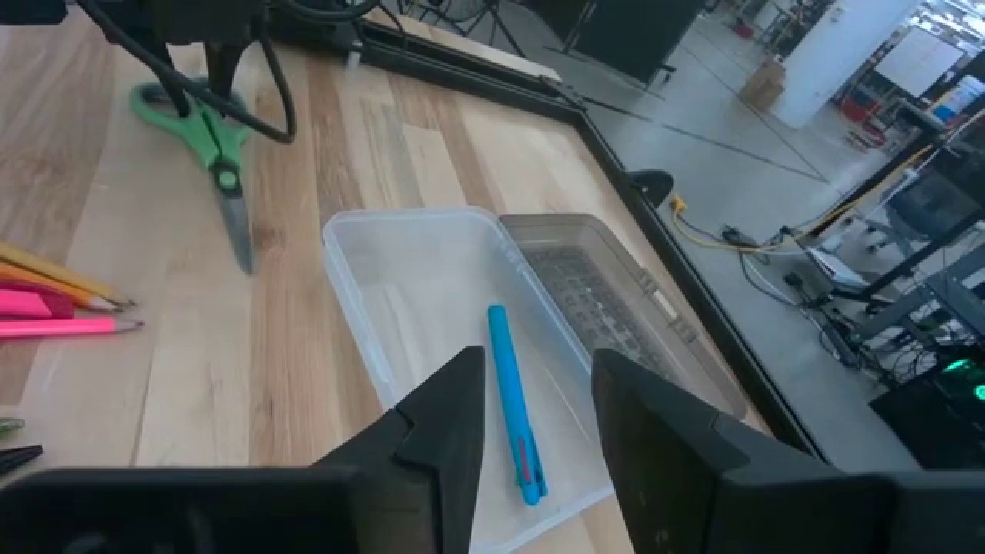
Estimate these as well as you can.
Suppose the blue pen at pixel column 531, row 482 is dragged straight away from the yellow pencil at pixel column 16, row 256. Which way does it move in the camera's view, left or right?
right

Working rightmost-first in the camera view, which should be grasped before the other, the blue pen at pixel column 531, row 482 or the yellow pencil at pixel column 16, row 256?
the blue pen

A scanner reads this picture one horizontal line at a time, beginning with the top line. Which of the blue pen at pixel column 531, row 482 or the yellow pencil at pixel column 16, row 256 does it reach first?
the yellow pencil

